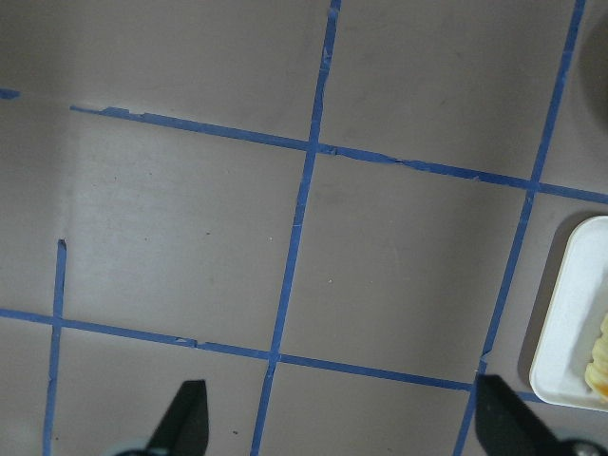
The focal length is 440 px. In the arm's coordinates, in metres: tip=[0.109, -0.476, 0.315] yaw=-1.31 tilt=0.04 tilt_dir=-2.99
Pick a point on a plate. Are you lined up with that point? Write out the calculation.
Plate: at (577, 311)
Going straight down, the gripper lands at: (319, 242)
Gap right in the picture: about 0.289 m
Gap up in the picture: about -0.085 m
Picture right, in the arm's axes = (cos(yaw), sin(yaw)) = (cos(-1.31), sin(-1.31)) = (0.258, -0.966)
Picture up, in the arm's axes = (-sin(yaw), cos(yaw)) = (0.966, 0.258)
Move = gap right * picture right + gap up * picture up = 0.289 * (0.258, -0.966) + (-0.085) * (0.966, 0.258) = (-0.008, -0.301) m
Target = tip + move = (0.109, -0.476) + (-0.008, -0.301) = (0.101, -0.777) m
Distance to move = sqrt((-0.008)^2 + (-0.301)^2) = 0.301 m
Lined up (within 0.02 m)? 0.301 >= 0.02, so no
